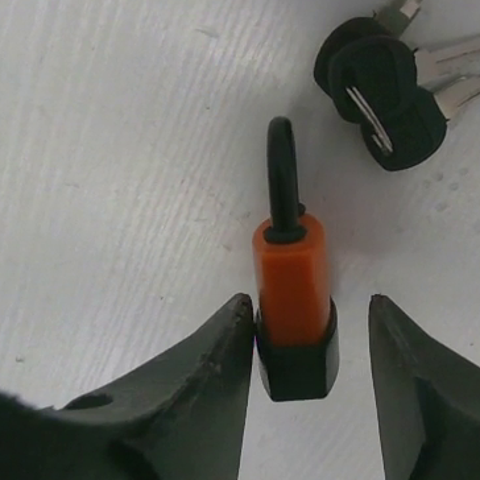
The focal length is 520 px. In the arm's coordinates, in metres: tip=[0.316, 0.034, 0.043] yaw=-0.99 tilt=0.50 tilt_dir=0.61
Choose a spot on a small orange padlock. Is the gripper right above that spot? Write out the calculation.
Small orange padlock: pixel (296, 319)
Going straight down, the gripper lands at: (312, 305)
Gap right in the picture: about -0.004 m
Gap up in the picture: about 0.004 m
Picture right, in the arm's axes = (cos(yaw), sin(yaw)) = (cos(-0.99), sin(-0.99)) = (0.549, -0.836)
Picture up, in the arm's axes = (-sin(yaw), cos(yaw)) = (0.836, 0.549)
Move = gap right * picture right + gap up * picture up = -0.004 * (0.549, -0.836) + 0.004 * (0.836, 0.549) = (0.001, 0.006) m
New position = tip + move = (0.316, 0.034) + (0.001, 0.006) = (0.317, 0.040) m
Length of the move = sqrt(0.001^2 + 0.006^2) = 0.006 m
Lined up (within 0.02 m)? 0.006 < 0.02, so yes
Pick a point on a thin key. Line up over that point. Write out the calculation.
Thin key: pixel (398, 13)
Going straight down, the gripper lands at: (312, 305)
Gap right in the picture: about 0.024 m
Gap up in the picture: about 0.079 m
Picture right, in the arm's axes = (cos(yaw), sin(yaw)) = (cos(-0.99), sin(-0.99)) = (0.549, -0.836)
Picture up, in the arm's axes = (-sin(yaw), cos(yaw)) = (0.836, 0.549)
Move = gap right * picture right + gap up * picture up = 0.024 * (0.549, -0.836) + 0.079 * (0.836, 0.549) = (0.079, 0.023) m
New position = tip + move = (0.316, 0.034) + (0.079, 0.023) = (0.395, 0.057) m
Length of the move = sqrt(0.079^2 + 0.023^2) = 0.082 m
Lined up to begin with (within 0.02 m)? 0.082 >= 0.02, so no
